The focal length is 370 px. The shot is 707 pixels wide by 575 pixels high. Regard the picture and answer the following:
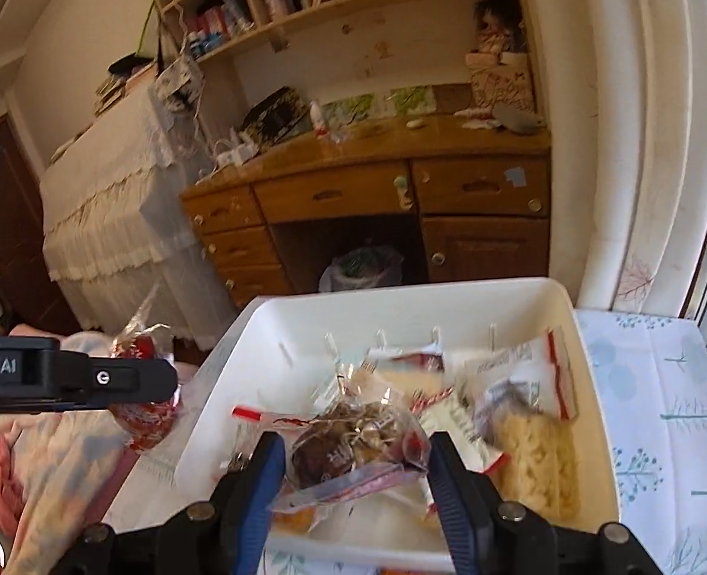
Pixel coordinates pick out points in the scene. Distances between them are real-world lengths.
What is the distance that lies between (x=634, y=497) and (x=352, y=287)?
1.189m

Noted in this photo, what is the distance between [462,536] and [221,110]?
5.257 feet

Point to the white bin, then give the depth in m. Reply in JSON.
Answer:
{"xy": [592, 411], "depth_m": 0.208}

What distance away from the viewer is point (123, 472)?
54.2cm

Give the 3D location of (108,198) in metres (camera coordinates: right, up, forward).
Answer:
(-1.066, 0.436, 1.340)

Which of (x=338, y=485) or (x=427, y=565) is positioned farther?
(x=427, y=565)

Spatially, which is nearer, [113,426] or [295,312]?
[295,312]

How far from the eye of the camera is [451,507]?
0.081m

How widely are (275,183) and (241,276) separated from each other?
1.501ft

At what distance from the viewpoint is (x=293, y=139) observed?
4.438ft

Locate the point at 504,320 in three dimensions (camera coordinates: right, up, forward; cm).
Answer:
(15.3, -3.0, 35.2)

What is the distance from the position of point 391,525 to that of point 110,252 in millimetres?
1677

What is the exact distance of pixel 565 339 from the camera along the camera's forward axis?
0.288m

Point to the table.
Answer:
(674, 441)

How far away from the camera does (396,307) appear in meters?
0.372

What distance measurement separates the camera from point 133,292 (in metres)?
1.527

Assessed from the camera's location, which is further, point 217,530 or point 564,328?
point 564,328

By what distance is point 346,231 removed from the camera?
1536mm

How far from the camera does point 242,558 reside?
0.208ft
